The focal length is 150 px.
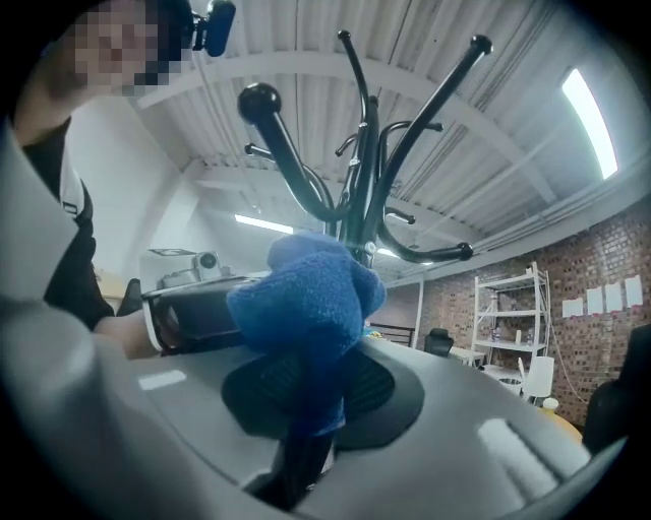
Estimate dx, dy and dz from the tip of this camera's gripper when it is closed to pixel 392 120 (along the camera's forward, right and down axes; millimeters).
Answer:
(1028, 628, -1396)

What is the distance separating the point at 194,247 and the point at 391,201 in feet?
12.767

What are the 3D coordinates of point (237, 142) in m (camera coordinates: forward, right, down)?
(1.680, -1.285, -1.630)

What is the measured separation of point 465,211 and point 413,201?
3.032ft

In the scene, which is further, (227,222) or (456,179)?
(227,222)

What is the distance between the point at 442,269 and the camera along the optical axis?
3395 mm

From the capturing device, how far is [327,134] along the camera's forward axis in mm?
1465

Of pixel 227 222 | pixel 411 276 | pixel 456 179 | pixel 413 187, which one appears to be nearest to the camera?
pixel 456 179

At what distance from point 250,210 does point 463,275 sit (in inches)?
202.81

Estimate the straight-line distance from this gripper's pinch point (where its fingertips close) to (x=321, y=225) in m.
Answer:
3.663

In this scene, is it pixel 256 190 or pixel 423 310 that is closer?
pixel 256 190

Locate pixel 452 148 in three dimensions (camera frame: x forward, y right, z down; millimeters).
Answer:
(1173, 1334, -1178)

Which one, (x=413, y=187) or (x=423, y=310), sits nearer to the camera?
(x=413, y=187)

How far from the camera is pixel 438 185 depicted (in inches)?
67.14

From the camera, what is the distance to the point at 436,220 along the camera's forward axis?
217.9 centimetres

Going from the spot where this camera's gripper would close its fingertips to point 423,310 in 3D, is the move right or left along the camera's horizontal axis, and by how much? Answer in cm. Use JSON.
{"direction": "right", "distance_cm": 264.9}

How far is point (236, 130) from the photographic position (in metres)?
1.480

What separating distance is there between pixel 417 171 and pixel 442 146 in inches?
17.72

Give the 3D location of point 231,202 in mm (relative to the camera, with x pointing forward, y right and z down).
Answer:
(3307, -2395, -1362)

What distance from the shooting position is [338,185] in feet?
7.122

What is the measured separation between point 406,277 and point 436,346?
10.046 ft

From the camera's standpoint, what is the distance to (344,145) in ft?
1.140

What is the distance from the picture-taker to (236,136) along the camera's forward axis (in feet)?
5.180

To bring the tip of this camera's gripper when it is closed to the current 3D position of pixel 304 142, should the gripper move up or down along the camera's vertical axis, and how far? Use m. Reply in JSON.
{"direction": "up", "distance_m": 1.471}

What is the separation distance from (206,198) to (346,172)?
9.435 ft

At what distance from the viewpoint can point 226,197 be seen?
312.3cm

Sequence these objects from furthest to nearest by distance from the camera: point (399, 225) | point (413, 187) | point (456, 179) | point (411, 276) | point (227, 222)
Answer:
point (411, 276), point (227, 222), point (399, 225), point (413, 187), point (456, 179)
